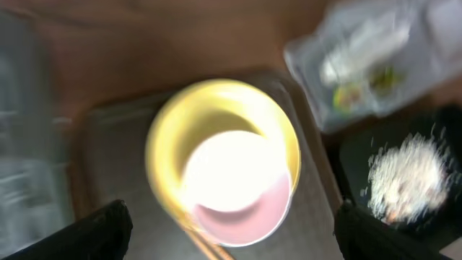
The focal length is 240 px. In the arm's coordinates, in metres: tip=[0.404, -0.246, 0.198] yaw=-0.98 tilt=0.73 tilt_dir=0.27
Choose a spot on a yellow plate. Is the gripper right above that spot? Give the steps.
Yellow plate: at (162, 144)
Spot straight below the gripper: (188, 194)
Gap right in the image: about -0.031 m
Gap up in the image: about 0.054 m
Image right, in the arm's axes = (cos(yaw), sin(yaw)) = (cos(-0.98), sin(-0.98)) = (0.557, -0.830)
Image up, in the arm's axes = (-sin(yaw), cos(yaw)) = (0.830, 0.557)
Move = gap right * image right + gap up * image up = -0.031 * (0.557, -0.830) + 0.054 * (0.830, 0.557) = (0.028, 0.056) m
Target = tip + move = (0.404, -0.246) + (0.028, 0.056) = (0.432, -0.190) m
Length of the move = sqrt(0.028^2 + 0.056^2) = 0.063 m
Lined up (within 0.02 m)? 0.063 >= 0.02, so no
